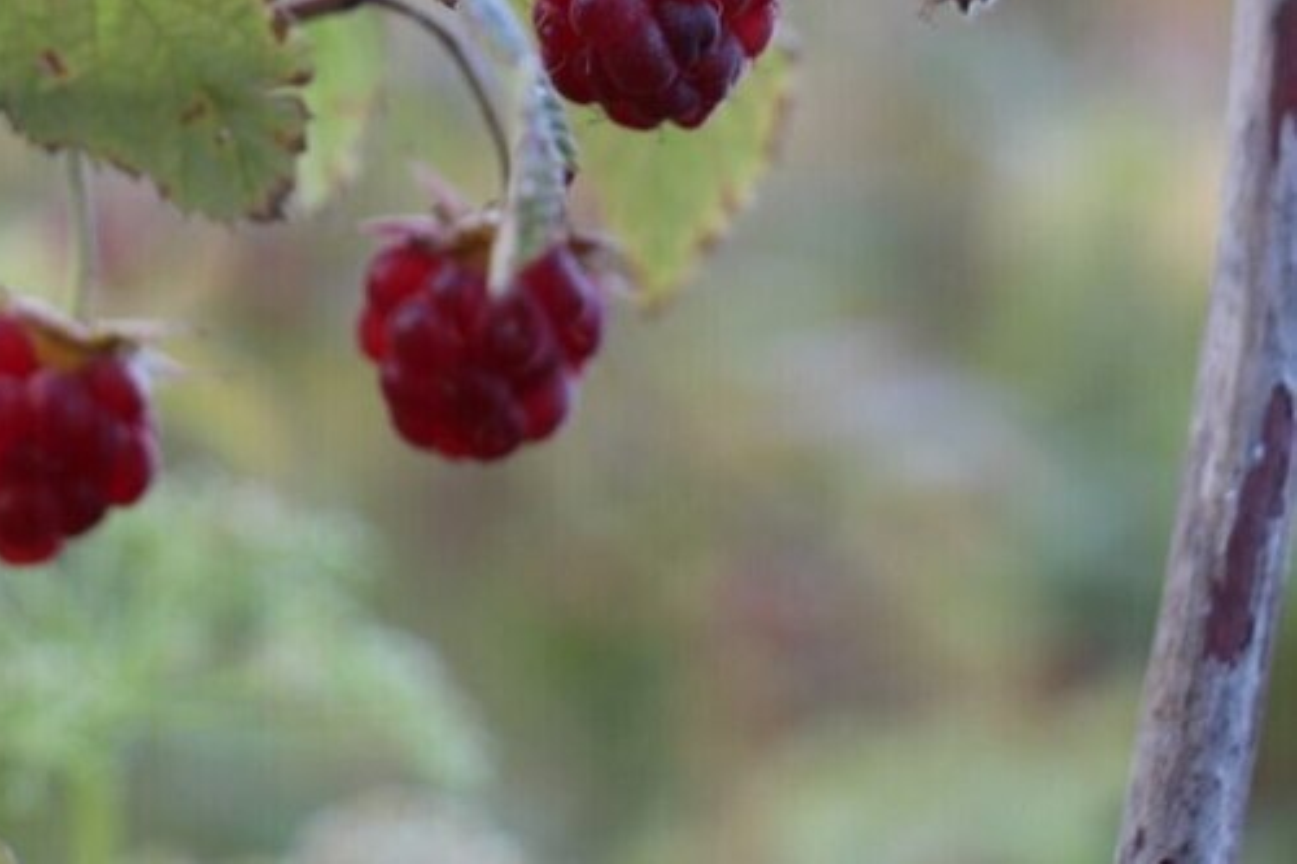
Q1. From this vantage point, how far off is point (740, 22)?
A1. 27.9 centimetres

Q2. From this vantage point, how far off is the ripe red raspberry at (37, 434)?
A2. 32.5 centimetres

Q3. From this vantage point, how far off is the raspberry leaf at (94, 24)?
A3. 29.5 centimetres

